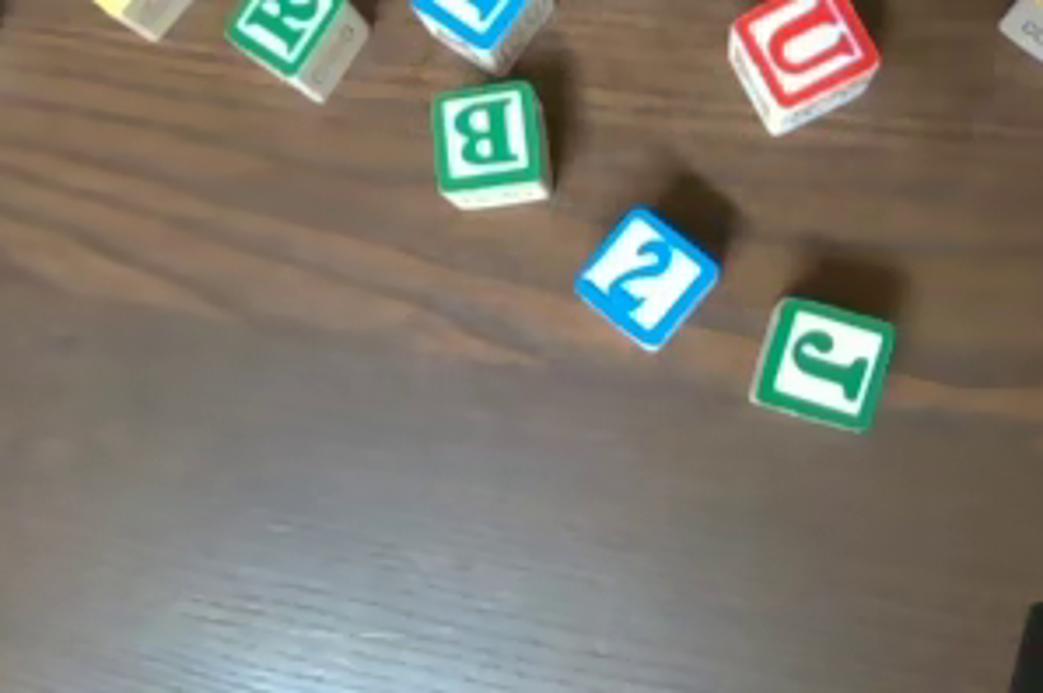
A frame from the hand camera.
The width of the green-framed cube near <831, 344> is 32 millimetres.
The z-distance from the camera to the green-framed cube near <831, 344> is 302 millimetres.
